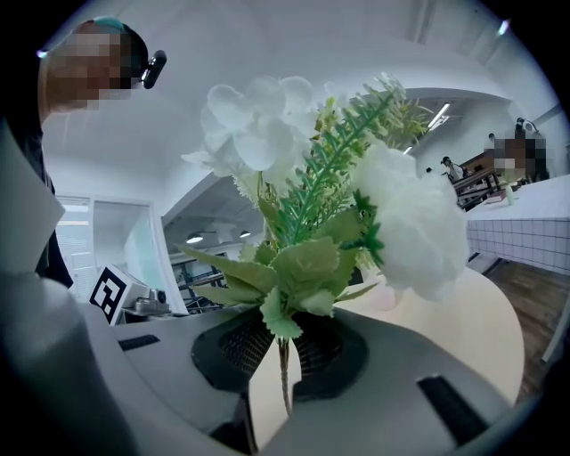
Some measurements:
The actual distance between point (171, 153) and point (178, 151) is close to 0.18 m.
From point (183, 189) to point (175, 194) it is 0.18 m.
Relative to the camera, point (177, 198) sits at a depth of 1.53 m.
Point (171, 153) has a depth from the camera of 1.47 m.
Seen from the camera, point (178, 151) lies at a depth of 1.45 m.
